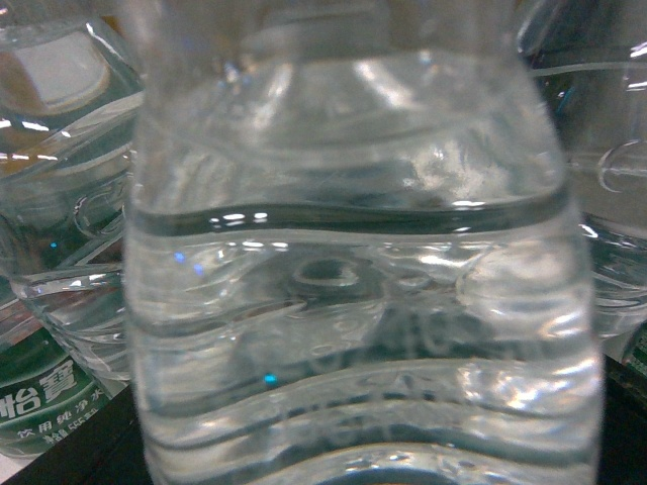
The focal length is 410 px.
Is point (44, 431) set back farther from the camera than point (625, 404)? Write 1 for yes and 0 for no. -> 1
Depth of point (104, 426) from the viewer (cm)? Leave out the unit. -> 6.8
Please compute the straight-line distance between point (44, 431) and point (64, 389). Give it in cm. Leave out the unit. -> 1.9
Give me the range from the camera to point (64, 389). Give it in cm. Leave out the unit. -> 13.6
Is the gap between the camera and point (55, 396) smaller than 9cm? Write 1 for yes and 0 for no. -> 0
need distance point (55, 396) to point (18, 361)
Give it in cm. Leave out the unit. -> 2.0
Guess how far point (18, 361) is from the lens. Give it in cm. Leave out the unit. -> 12.3
